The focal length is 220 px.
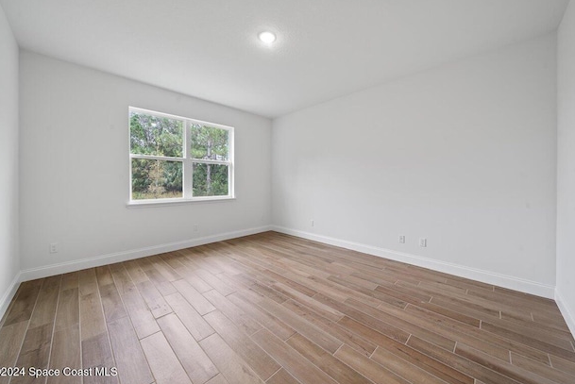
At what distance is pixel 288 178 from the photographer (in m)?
4.92

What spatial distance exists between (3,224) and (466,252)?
485 cm

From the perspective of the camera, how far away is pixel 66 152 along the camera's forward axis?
2.85 m

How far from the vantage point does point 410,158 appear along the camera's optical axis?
310 centimetres

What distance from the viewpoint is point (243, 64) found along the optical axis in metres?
2.84

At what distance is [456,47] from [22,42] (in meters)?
4.80

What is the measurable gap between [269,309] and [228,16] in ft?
8.92

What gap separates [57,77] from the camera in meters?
2.77

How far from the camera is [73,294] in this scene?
2.33 m

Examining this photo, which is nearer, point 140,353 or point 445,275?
point 140,353

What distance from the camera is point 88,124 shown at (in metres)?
2.98

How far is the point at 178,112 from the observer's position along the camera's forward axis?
12.5ft

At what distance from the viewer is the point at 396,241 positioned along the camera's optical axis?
3.27 meters

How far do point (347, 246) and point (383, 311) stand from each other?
1848mm

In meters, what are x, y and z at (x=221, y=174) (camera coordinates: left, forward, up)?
(1.33, 4.51, 0.37)

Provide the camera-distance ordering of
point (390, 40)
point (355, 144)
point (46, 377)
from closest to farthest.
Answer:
point (46, 377)
point (390, 40)
point (355, 144)

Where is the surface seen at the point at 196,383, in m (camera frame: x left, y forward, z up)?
(0.52, 1.31, -1.10)

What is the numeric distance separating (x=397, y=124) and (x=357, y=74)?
0.93 metres

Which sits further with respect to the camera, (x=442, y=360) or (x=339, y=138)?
(x=339, y=138)

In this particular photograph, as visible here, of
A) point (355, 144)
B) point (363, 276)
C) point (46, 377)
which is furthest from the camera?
point (355, 144)

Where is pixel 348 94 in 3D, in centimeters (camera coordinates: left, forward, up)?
(-108, 378, 169)

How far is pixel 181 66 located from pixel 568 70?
3984 mm

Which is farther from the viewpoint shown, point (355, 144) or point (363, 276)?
point (355, 144)
